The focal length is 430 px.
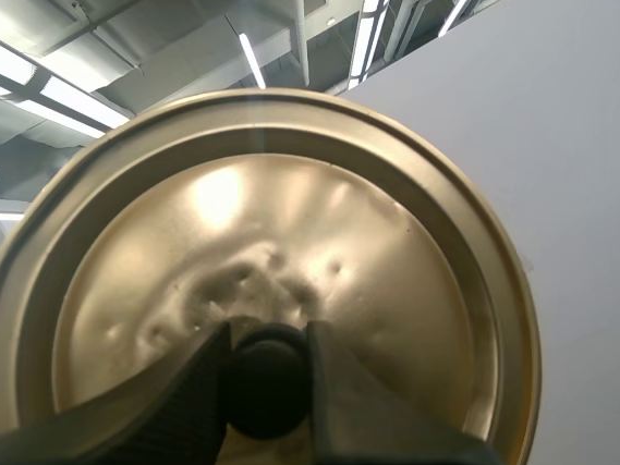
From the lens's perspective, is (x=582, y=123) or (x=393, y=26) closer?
(x=582, y=123)

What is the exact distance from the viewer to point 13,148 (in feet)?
9.22

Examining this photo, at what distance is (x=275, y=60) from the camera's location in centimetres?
313.1

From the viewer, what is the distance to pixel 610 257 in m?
0.40

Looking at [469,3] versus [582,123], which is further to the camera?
[469,3]

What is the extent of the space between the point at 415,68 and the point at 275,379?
37.2 centimetres

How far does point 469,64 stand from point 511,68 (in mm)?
41

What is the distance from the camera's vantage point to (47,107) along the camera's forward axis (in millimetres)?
1642

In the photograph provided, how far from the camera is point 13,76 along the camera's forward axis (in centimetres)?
133.6

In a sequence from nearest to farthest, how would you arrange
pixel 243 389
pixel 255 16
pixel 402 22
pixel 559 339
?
1. pixel 243 389
2. pixel 559 339
3. pixel 255 16
4. pixel 402 22

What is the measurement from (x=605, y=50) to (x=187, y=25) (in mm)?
2526

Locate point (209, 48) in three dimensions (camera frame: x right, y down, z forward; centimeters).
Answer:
(-64.2, -118.1, 271.6)

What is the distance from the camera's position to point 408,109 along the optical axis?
0.41 m

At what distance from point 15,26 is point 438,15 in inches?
105.18

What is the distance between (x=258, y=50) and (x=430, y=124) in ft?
9.22

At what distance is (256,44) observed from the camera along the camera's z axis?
284.9 centimetres

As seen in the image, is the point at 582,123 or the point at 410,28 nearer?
the point at 582,123

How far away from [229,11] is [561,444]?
2652 millimetres

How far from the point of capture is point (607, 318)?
1.301ft

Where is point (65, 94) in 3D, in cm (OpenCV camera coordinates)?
(-94.7, -53.7, 164.2)

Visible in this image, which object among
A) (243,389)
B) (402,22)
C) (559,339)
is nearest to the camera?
(243,389)

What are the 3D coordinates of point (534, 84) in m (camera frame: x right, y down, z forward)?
(0.217, -0.143, 0.404)

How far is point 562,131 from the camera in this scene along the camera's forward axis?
401mm
